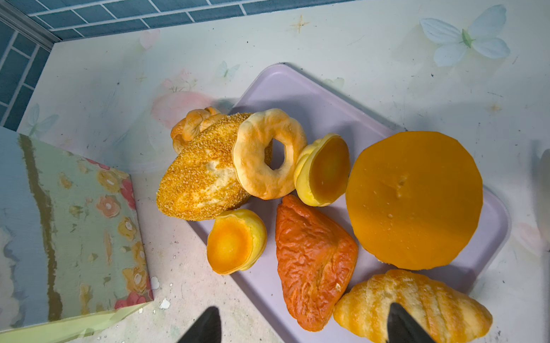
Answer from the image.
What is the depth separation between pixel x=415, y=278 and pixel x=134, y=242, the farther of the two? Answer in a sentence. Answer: Behind pixel x=415, y=278, at a greater camera distance, sits pixel x=134, y=242, by 0.158 m.
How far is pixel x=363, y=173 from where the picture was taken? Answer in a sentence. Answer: Pixel x=363, y=173 appears at a camera distance of 0.219 m.
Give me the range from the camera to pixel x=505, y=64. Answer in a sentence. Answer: From the lens, pixel x=505, y=64 is about 0.283 m away.
